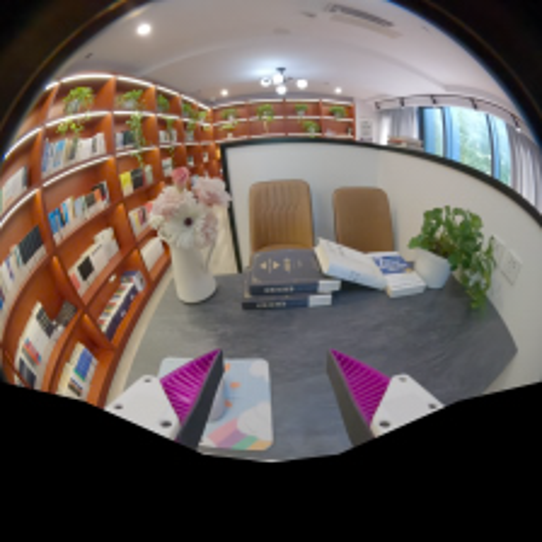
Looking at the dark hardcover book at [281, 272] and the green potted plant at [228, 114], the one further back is the green potted plant.
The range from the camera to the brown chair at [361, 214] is 44.3in.
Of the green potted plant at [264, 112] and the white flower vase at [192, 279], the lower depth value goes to the white flower vase.
